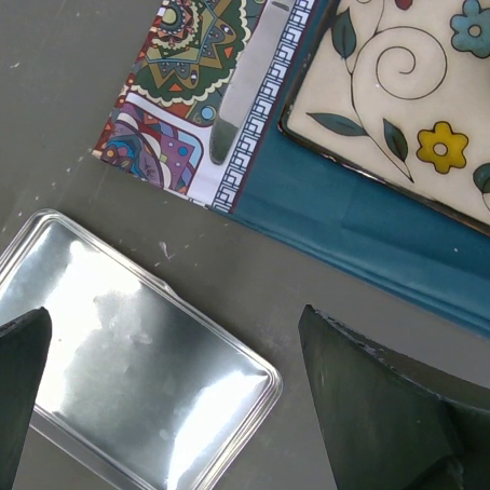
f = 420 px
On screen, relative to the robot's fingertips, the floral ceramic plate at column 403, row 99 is higher.
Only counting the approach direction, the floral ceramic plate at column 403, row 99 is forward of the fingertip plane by 16.8 centimeters.
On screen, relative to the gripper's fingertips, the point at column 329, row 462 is lower.
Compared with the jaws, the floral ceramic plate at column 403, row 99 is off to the right.
